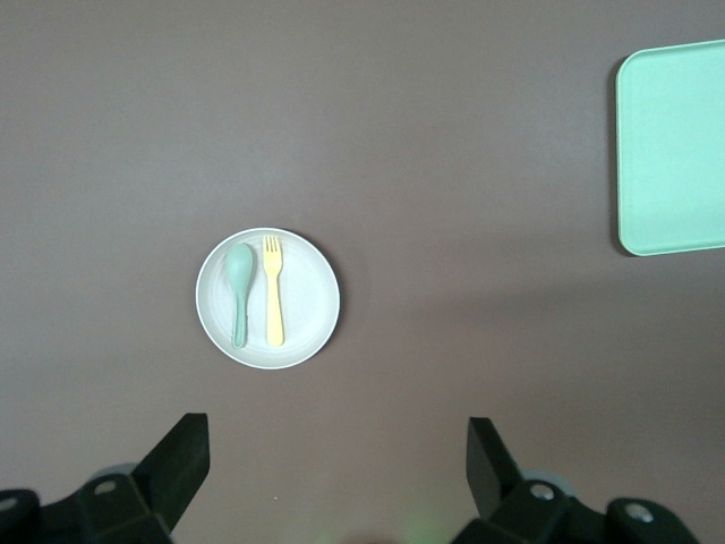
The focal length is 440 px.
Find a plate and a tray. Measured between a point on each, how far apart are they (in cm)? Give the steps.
Plate: at (309, 298), depth ≈ 62.2 cm
Tray: at (673, 147), depth ≈ 57.7 cm
Offset across the image ≈ 52.8 cm
Depth offset = 62.2 − 57.7 = 4.5 cm
Distance = √(offset across the image² + depth offset²) = √(52.8² + 4.5²) = 53.0 cm
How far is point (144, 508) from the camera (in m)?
0.093
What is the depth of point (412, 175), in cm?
59.5
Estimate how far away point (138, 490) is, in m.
0.108
